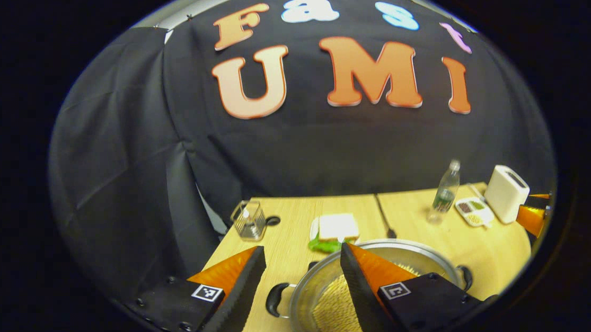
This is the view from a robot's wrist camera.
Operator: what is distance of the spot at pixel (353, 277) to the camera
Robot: Looks like 83 millimeters.
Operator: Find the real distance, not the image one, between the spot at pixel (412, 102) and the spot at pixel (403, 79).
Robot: It comes to 88 millimeters.
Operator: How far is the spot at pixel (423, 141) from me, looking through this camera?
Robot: The camera is 442 millimeters from the spot at pixel (423, 141).
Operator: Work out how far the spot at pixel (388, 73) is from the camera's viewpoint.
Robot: Roughly 386 millimeters.
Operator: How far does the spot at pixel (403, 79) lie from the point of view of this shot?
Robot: It's 381 millimeters away.
